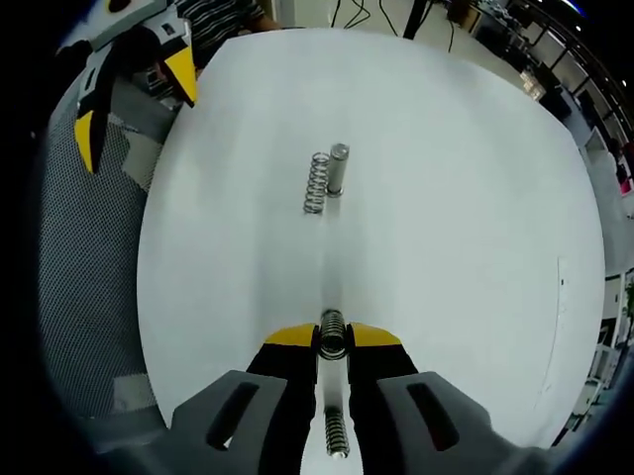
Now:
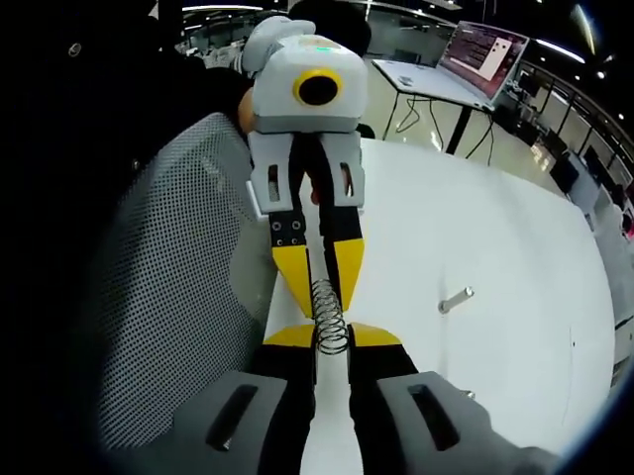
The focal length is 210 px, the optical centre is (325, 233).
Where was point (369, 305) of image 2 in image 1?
[224, 192]
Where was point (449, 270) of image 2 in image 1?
[348, 141]
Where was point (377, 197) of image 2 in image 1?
[264, 76]
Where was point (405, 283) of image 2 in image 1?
[274, 160]
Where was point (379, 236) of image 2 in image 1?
[253, 113]
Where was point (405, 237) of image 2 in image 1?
[286, 109]
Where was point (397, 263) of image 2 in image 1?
[268, 138]
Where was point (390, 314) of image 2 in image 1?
[248, 201]
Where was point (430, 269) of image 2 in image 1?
[315, 141]
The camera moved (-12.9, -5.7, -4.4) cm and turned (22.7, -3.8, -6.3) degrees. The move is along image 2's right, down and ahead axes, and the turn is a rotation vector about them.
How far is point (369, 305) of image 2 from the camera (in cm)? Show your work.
In image 1: (224, 192)
Lens distortion: too large to triangulate
Estimated depth ≈ 22.5 cm
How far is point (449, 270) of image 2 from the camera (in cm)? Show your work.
In image 1: (348, 141)
Lens distortion: too large to triangulate
Estimated depth ≈ 24.8 cm
